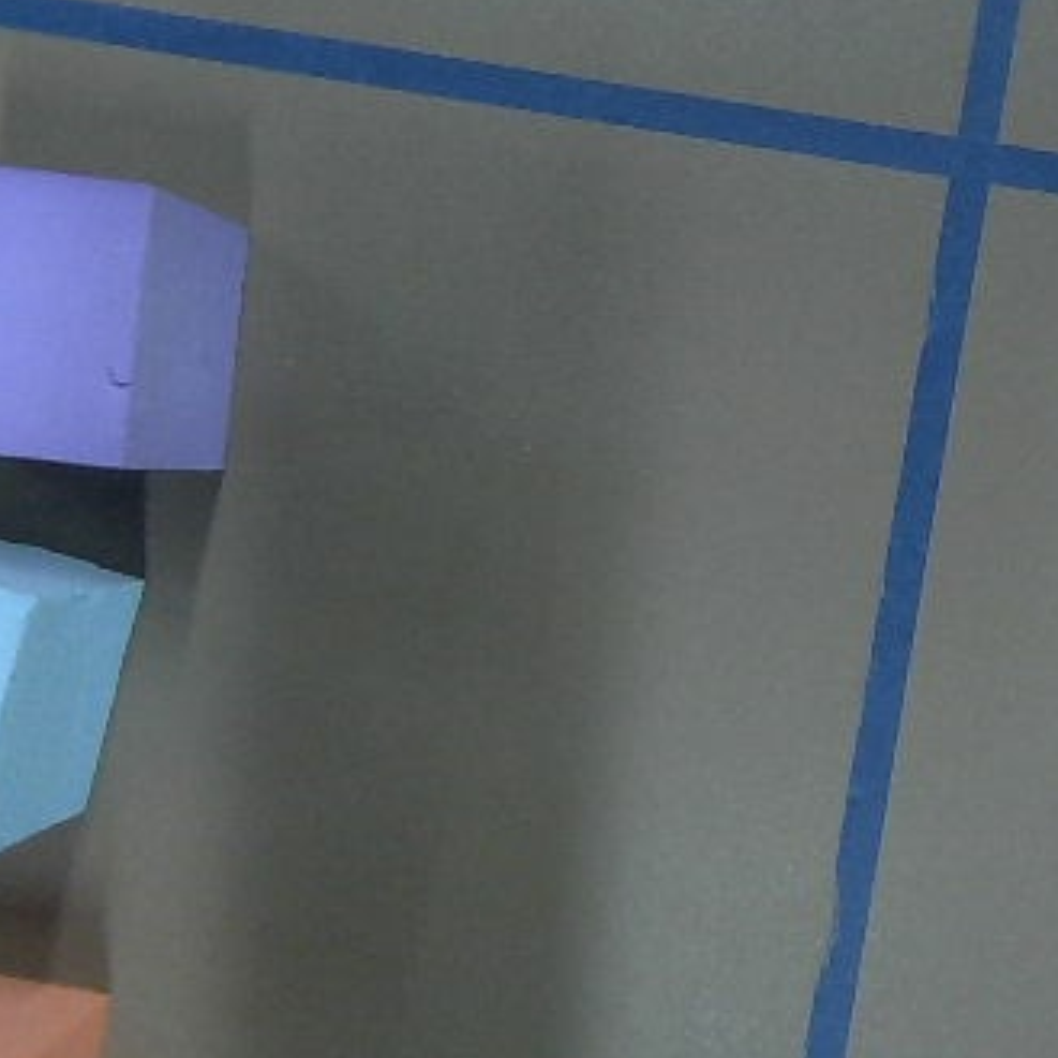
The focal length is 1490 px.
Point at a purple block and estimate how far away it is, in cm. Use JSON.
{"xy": [40, 316], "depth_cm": 30.9}
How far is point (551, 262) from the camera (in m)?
0.37
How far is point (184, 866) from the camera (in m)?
0.37
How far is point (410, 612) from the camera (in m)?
0.37
